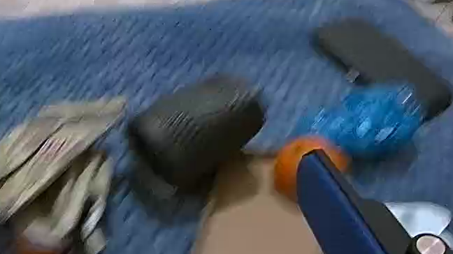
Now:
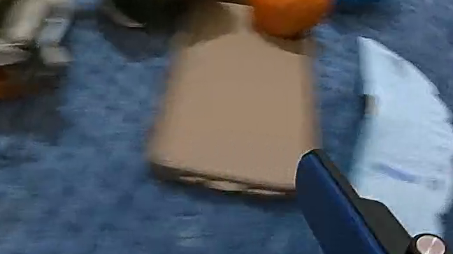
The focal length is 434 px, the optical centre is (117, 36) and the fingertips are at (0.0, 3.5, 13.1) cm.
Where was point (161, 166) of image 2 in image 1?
out of view
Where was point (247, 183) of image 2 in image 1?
out of view
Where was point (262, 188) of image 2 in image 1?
out of view
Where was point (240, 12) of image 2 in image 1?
[264, 173]
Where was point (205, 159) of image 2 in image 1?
out of view
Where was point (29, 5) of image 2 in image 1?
[72, 193]
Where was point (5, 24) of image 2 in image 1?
[52, 212]
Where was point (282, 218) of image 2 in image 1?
out of view
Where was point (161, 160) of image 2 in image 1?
out of view
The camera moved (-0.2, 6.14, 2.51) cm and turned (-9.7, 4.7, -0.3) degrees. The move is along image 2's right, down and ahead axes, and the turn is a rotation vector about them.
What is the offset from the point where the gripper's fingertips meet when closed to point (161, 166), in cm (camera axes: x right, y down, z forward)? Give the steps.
Match in image 1: out of view, so can't triangulate
Estimated depth: about 17.6 cm
Right of the camera: about 1.8 cm
Down from the camera: about 5.5 cm
From the fingertips = (right, down, depth) - fingertips = (1.8, 5.5, 17.6) - (0.0, 3.5, 13.1) = (1.8, 2.0, 4.5) cm
Between the fingers? no
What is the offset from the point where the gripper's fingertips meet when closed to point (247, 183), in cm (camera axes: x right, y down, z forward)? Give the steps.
Match in image 1: out of view, so can't triangulate
Estimated depth: about 16.6 cm
Right of the camera: about 5.4 cm
Down from the camera: about 6.1 cm
From the fingertips = (right, down, depth) - fingertips = (5.4, 6.1, 16.6) - (0.0, 3.5, 13.1) = (5.4, 2.6, 3.5) cm
Between the fingers? no
